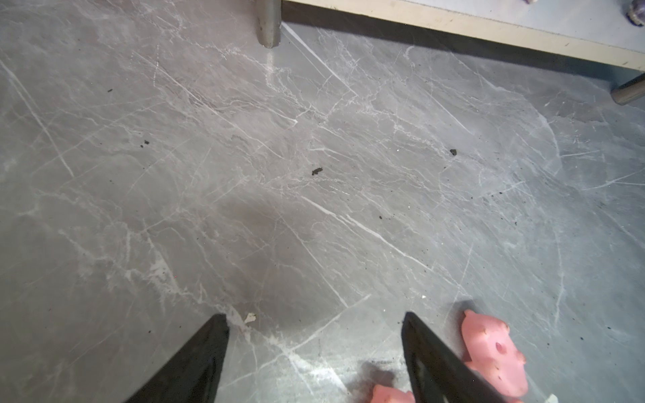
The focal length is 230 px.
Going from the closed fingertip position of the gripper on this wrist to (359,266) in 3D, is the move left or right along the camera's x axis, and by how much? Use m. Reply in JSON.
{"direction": "right", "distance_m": 0.037}

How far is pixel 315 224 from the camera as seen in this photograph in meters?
0.183

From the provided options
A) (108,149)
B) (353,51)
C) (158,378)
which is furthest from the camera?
(353,51)

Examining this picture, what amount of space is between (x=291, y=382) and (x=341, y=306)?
0.184 ft

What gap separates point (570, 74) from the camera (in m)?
0.295

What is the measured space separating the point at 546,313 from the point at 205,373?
0.904 ft

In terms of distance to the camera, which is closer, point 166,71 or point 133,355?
point 133,355

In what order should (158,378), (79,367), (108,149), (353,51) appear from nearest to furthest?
(158,378)
(79,367)
(108,149)
(353,51)

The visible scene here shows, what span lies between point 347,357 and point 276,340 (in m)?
0.053

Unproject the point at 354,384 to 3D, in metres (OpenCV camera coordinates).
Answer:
(0.028, 0.123, 0.159)

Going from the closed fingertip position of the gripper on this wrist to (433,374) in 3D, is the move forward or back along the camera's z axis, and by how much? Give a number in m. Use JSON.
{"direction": "back", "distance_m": 0.023}

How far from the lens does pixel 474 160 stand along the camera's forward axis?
0.754ft

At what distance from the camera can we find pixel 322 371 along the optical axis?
0.517ft

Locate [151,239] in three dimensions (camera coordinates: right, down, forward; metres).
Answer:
(-0.116, 0.028, 0.160)

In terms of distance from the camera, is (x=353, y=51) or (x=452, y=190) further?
(x=353, y=51)

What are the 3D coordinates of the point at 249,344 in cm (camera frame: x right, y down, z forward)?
(-4.4, 9.4, 15.4)

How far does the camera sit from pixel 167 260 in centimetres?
15.8

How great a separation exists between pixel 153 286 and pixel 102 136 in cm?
11.4

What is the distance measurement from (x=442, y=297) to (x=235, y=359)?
0.165m

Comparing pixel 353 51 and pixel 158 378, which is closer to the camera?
pixel 158 378

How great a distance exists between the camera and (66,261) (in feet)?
0.486

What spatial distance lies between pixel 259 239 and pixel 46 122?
177mm

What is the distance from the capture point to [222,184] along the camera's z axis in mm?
179

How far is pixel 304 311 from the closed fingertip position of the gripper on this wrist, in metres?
0.077

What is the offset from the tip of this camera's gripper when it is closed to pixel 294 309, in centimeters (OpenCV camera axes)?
(-1.4, 2.6, 7.1)

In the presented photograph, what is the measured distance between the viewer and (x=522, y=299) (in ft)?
0.653

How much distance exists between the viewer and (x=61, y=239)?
0.494 ft
